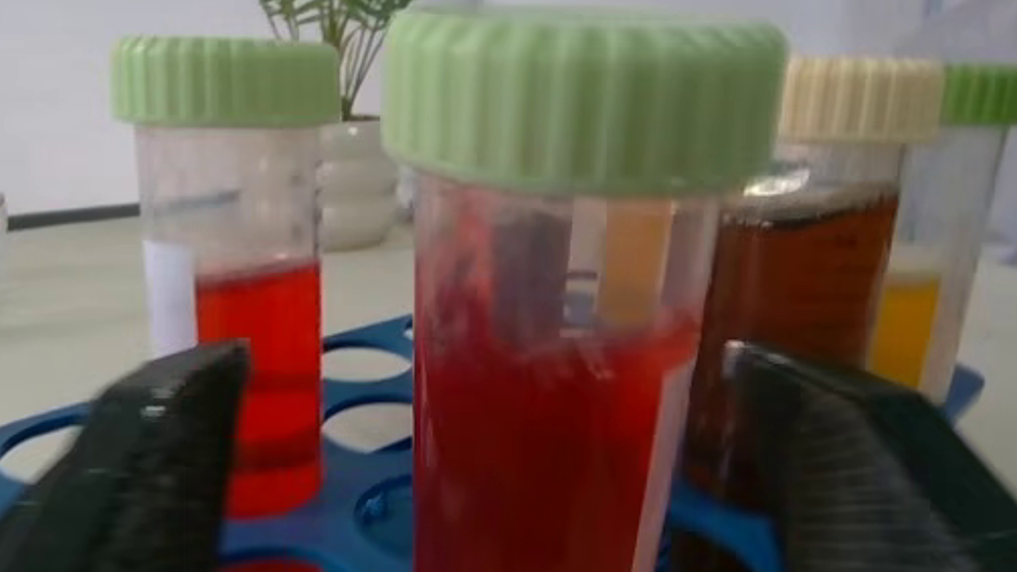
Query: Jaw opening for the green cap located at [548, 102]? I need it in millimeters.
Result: 15 mm
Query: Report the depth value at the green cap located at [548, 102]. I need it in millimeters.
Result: 66 mm
